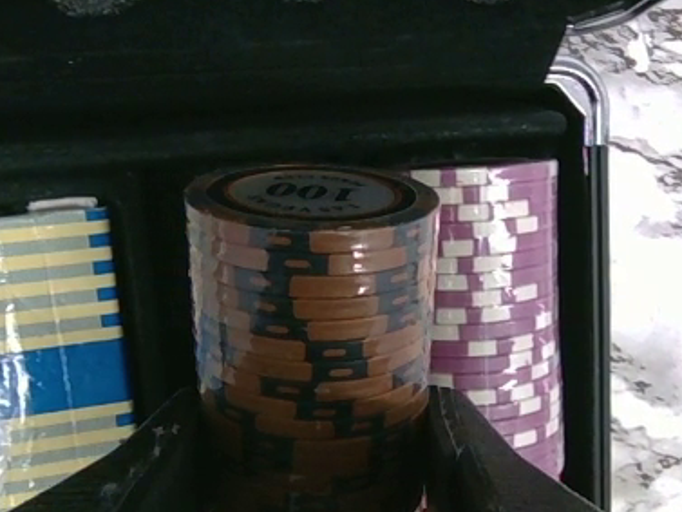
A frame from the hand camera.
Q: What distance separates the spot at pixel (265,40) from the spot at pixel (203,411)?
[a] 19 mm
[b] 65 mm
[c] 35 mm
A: b
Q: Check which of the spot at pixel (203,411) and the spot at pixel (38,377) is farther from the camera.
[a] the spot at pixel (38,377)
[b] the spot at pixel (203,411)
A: a
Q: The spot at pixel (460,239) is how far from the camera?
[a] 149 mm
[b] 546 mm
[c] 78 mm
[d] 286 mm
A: a
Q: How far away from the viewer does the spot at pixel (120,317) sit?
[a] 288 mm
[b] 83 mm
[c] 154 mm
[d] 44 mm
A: c
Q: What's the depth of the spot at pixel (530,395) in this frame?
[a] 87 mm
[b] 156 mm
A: b
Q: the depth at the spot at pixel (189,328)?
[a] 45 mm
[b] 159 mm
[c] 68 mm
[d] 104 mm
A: b
